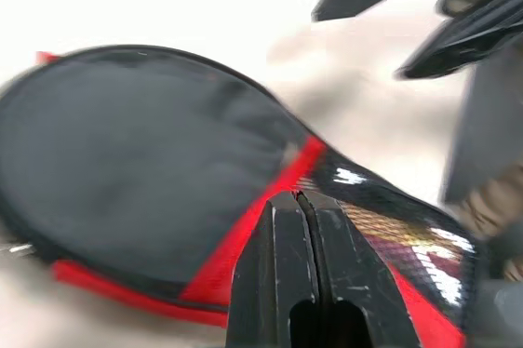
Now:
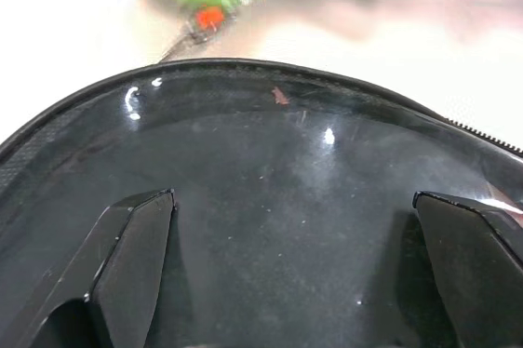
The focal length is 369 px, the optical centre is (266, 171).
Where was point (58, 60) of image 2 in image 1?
[122, 36]
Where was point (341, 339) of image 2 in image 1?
[197, 167]
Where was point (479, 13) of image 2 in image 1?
[367, 88]
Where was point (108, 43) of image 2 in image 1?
[151, 36]
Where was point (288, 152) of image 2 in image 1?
[214, 102]
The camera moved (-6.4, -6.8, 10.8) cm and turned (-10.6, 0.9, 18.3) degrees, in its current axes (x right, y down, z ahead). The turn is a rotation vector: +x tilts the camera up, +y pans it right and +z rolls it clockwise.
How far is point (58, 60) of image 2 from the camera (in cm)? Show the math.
In image 1: (122, 36)
Lens distortion: small
Without the rotation = (122, 36) rotated by (10.6, -0.9, -18.3) degrees = (54, 12)
Shift in y = 12 - 60 = -48 px
Pixels from centre = 12 - 171 = -159 px
Depth = (focal length · move down - pixels from centre · move ahead) / shift = (369 · (-6.8) - (-159) · 10.8) / (-48) = (-2509.2 - (-1717.2)) / (-48) = -792 / (-48) = 16.5 cm
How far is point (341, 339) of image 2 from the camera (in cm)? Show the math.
In image 1: (197, 167)
Lens distortion: small
Without the rotation = (197, 167) rotated by (10.6, -0.9, -18.3) degrees = (181, 122)
Shift in y = 122 - 339 = -217 px
Pixels from centre = 122 - 171 = -49 px
Depth = (focal length · move down - pixels from centre · move ahead) / shift = (369 · (-6.8) - (-49) · 10.8) / (-217) = (-2509.2 - (-529.2)) / (-217) = -1980 / (-217) = 9.1 cm
